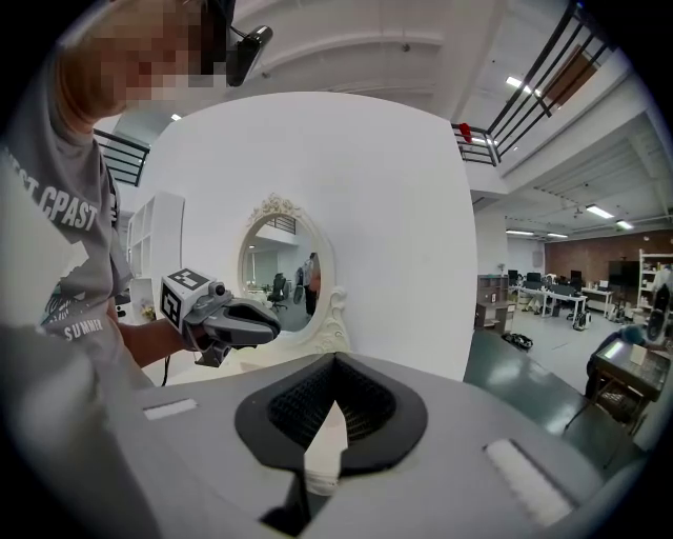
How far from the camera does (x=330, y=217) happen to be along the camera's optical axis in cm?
68.5

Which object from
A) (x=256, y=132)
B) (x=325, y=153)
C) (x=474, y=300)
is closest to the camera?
(x=474, y=300)

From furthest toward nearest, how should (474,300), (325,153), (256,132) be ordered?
(256,132), (325,153), (474,300)

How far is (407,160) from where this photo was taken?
60.3 centimetres

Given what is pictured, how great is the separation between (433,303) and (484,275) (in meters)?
3.887

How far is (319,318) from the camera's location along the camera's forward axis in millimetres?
669

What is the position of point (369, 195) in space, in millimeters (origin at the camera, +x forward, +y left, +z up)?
(646, -143, 334)

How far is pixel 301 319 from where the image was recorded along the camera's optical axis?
2.400ft

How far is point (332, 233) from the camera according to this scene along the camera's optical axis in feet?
2.254

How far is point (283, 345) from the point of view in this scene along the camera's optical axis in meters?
0.733

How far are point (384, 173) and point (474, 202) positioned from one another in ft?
12.149

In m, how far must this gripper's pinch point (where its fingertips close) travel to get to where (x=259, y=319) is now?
0.178

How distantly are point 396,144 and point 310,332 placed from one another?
0.963 m

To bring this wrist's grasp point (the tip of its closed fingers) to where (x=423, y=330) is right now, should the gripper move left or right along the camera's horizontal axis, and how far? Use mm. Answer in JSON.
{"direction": "right", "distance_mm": 383}

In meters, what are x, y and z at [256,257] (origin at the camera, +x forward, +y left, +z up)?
(0.804, 0.437, 0.078)

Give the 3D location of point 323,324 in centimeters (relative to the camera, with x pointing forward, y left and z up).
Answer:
(66.9, 5.9, -23.0)

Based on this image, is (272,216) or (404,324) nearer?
(404,324)

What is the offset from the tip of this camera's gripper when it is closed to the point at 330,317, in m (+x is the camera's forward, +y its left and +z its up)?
(0.556, 0.019, -0.141)

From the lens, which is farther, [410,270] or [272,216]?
[272,216]

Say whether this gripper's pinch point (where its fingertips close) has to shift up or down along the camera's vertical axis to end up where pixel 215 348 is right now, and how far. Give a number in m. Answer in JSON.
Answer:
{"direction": "down", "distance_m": 0.073}

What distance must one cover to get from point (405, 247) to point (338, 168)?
475mm

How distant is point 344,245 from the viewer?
67.8cm

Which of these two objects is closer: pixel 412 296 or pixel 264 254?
pixel 412 296

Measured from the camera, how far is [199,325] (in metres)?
0.180

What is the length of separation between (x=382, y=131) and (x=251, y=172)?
2.437 ft

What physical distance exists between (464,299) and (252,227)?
106.4 centimetres

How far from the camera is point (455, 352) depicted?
23.15 inches
